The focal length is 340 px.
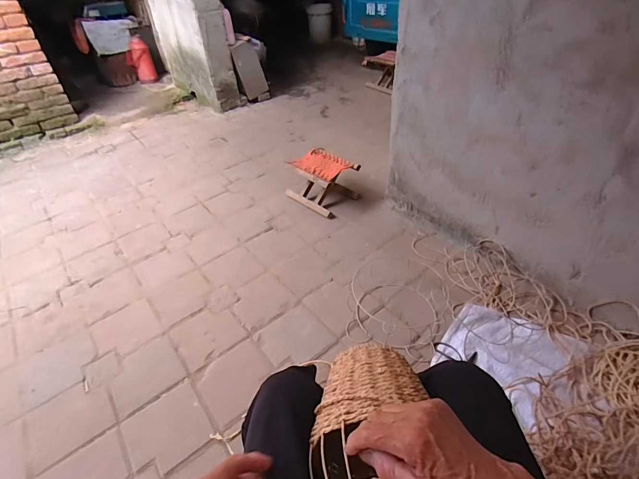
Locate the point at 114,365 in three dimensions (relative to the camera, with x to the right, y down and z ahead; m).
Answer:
(-0.628, 0.385, 1.055)

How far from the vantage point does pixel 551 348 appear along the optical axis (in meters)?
1.012

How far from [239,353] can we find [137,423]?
311 mm

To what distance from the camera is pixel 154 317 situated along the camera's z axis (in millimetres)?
1185

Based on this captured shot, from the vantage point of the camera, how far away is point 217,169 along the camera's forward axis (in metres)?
1.940

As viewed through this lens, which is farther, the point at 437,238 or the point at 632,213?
the point at 437,238

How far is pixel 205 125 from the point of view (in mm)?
2440

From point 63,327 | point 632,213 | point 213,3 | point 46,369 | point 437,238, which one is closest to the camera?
point 632,213

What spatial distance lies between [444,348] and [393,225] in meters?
0.613

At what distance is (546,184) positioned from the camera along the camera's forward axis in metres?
1.019

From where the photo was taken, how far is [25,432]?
3.001ft

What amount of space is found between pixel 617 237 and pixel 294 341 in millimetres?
953

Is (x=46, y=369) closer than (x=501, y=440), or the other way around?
(x=501, y=440)

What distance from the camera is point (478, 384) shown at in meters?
0.471

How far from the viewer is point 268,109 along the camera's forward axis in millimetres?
2597

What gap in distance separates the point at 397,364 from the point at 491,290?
0.892 meters

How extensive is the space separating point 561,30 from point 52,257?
189.2 cm

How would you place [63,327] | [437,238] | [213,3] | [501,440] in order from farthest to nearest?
[213,3] → [437,238] → [63,327] → [501,440]

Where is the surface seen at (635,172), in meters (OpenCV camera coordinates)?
(0.769, -0.163, 0.836)

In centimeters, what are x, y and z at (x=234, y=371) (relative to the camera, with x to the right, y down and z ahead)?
(-24.8, 38.5, 100.6)

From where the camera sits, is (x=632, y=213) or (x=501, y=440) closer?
(x=501, y=440)

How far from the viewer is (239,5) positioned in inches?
94.13

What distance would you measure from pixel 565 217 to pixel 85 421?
1.474 metres
